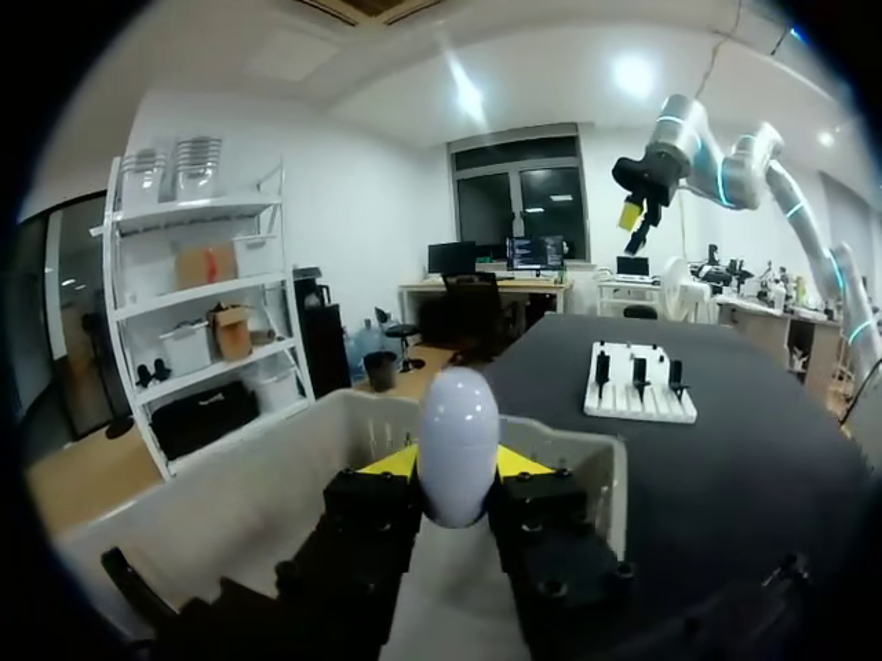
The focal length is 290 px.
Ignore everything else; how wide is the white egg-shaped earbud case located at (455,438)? The white egg-shaped earbud case located at (455,438): about 0.024 m.
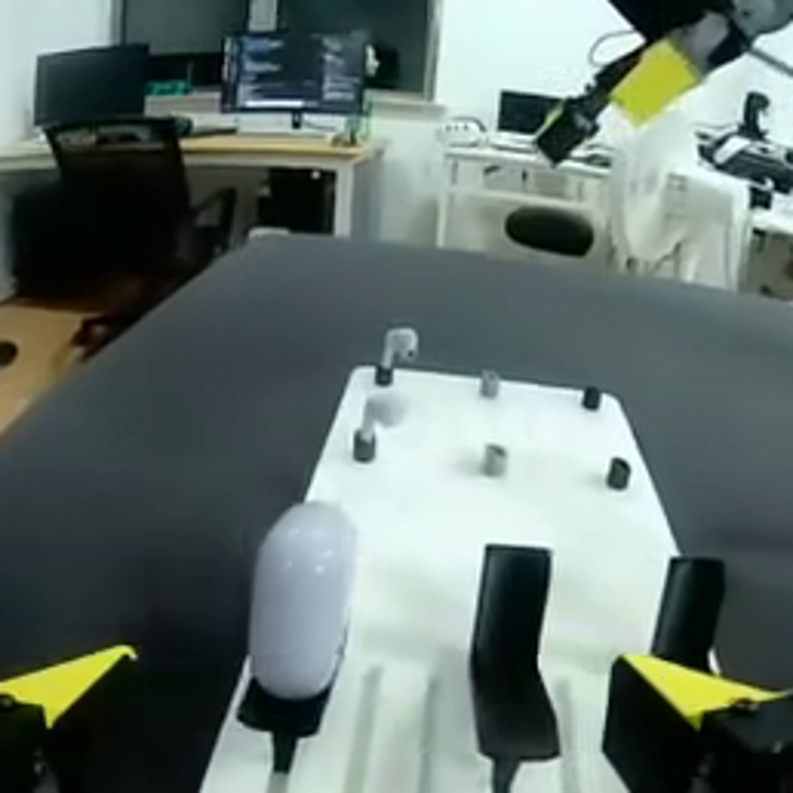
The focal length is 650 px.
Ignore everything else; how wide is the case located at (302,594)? The case located at (302,594): about 0.025 m.
